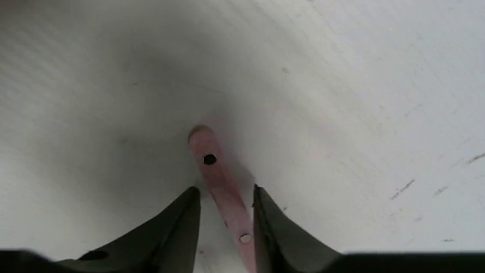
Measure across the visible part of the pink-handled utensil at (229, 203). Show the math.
Actual size ≈ 1.2 cm
Edge pixels: (217, 209), (242, 198)
Size in pixels = √((242 − 217)² + (209 − 198)²) = 27 px
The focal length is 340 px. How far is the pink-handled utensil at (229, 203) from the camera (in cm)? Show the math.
Distance from the camera = focal length × actual size ÷ size in pixels = 340 × 1.2 ÷ 27 = 15.1 cm
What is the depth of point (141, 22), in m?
0.11
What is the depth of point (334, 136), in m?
0.15
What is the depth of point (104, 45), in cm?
11.2
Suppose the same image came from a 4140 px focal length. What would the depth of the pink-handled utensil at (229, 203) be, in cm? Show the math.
Distance from the camera = focal length × actual size ÷ size in pixels = 4140 × 1.2 ÷ 27 = 184.0 cm
